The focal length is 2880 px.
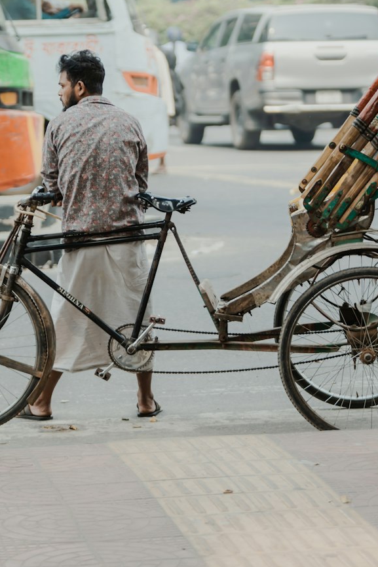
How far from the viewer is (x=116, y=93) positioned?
2920cm

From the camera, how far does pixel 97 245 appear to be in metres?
12.4

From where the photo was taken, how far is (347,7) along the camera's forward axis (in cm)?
4281

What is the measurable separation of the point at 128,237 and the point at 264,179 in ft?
69.9

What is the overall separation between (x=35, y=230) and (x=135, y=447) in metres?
11.8

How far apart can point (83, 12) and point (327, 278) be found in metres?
17.9

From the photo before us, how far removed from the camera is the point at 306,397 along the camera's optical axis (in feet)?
43.2

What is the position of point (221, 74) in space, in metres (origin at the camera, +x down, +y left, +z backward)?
(-3.24, -0.50, -44.59)

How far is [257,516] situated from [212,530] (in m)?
0.31

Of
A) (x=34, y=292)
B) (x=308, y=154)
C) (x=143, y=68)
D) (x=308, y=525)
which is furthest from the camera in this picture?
(x=308, y=154)

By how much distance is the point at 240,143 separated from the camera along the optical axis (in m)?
43.7

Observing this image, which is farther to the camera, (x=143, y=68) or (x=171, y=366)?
(x=143, y=68)

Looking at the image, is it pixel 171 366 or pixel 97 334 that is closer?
pixel 97 334

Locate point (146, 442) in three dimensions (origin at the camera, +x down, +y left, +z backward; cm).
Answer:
(62, 17, -1127)

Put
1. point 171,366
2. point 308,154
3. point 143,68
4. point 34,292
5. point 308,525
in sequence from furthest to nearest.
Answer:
point 308,154 → point 143,68 → point 171,366 → point 34,292 → point 308,525

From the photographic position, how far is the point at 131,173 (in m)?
12.5

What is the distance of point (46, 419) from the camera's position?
12.9m

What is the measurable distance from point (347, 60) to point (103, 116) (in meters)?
29.0

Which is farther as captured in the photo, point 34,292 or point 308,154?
point 308,154

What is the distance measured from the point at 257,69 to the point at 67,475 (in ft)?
103

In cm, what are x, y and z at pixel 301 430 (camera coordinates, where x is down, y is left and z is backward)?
(64, -49, -1260)

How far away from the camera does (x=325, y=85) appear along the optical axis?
4109 centimetres

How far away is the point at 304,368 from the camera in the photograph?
1244 cm
